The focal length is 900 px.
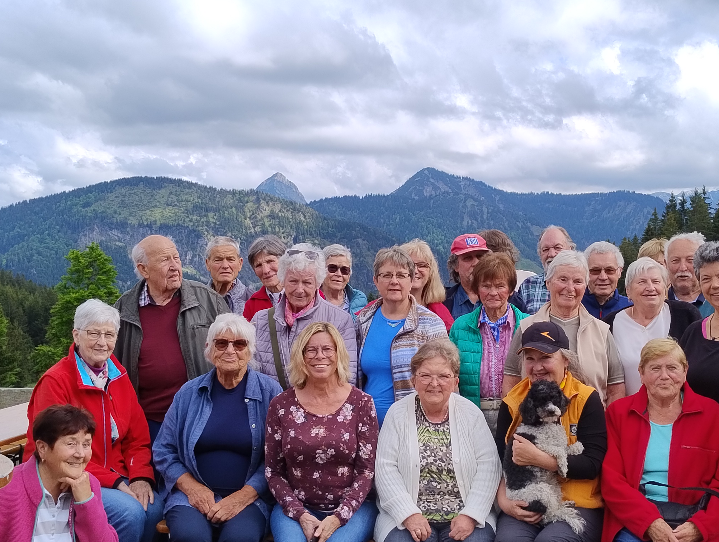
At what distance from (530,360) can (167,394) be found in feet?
6.65

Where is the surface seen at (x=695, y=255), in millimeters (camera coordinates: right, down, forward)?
(1716, -75, 4495)

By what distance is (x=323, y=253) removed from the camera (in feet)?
17.3

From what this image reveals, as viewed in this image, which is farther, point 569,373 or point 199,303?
point 199,303

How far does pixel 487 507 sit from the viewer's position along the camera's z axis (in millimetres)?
4003

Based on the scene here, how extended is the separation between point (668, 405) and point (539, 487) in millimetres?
675

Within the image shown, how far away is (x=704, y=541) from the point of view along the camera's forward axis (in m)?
3.64

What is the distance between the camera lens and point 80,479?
144 inches

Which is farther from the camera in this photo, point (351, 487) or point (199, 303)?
point (199, 303)

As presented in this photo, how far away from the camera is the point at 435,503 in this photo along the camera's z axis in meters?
4.07

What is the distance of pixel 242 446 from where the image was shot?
4.39 m

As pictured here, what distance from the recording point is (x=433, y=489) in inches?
161

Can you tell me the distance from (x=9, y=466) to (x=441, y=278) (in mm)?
3099

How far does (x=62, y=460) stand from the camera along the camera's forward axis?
3640 mm

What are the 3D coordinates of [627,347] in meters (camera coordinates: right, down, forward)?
(1.37, 0.39, 4.48)

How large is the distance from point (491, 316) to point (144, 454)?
192cm

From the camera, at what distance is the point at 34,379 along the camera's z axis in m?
54.6

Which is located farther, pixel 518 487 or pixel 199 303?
pixel 199 303

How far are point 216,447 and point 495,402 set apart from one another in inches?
55.4

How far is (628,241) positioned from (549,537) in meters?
58.2

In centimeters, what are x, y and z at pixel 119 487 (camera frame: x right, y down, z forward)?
(-118, 108, 448)
